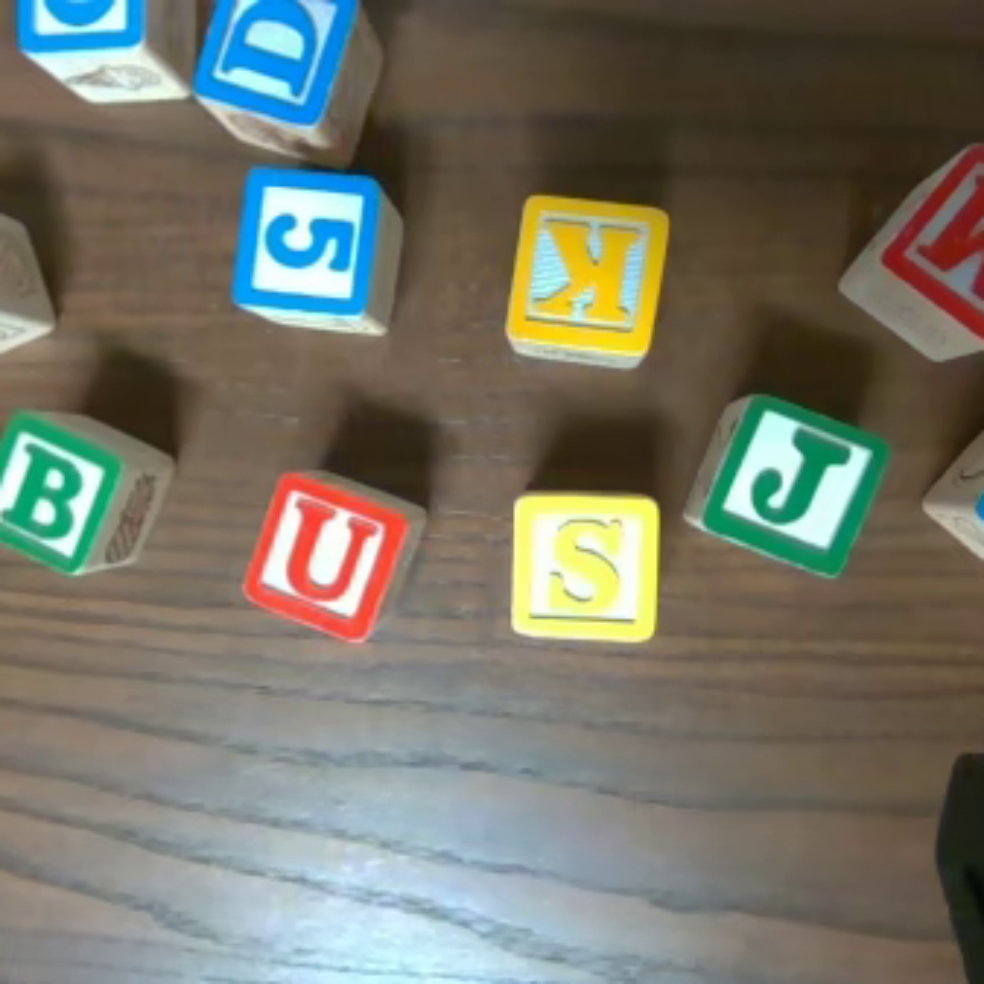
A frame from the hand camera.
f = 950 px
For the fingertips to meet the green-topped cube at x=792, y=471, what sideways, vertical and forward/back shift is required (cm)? 7.3 to the right, 0.1 up and 10.7 forward
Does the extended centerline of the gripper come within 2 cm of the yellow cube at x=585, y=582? Nope.
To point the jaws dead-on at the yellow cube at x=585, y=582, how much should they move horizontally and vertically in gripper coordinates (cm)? 3.2 to the right and 2.3 down
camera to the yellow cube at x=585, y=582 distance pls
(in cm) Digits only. 19.9
